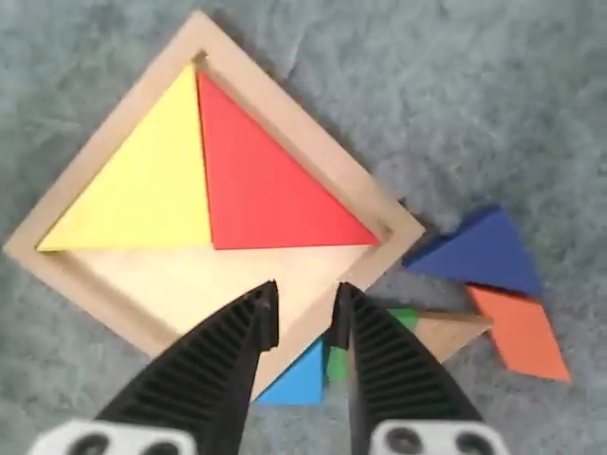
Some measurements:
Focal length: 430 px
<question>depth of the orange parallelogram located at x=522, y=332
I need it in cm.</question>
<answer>Roughly 19.8 cm from the viewpoint.</answer>
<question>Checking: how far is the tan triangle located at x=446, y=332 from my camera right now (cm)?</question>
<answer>Looks like 19.9 cm.</answer>
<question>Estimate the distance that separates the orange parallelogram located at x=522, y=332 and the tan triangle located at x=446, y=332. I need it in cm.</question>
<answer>Best guess: 3.4 cm.</answer>
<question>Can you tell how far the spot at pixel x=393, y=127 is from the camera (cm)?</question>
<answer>It's about 17.9 cm away.</answer>
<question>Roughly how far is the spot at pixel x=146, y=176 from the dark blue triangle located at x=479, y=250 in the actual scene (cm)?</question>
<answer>It's about 14.2 cm.</answer>
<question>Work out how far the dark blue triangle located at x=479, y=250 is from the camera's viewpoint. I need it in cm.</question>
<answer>I'd say 18.7 cm.</answer>
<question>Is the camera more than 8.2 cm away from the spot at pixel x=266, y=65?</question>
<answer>Yes.</answer>
